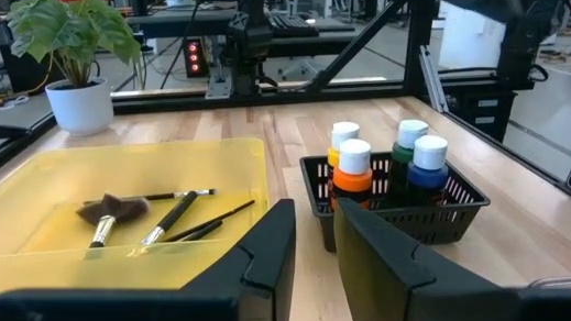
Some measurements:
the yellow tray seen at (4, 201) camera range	338 millimeters.
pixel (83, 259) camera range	245 millimeters.
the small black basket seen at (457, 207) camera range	307 millimeters.
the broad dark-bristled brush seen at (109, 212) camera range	378 millimeters.
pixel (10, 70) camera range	3721 millimeters.
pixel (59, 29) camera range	519 millimeters.
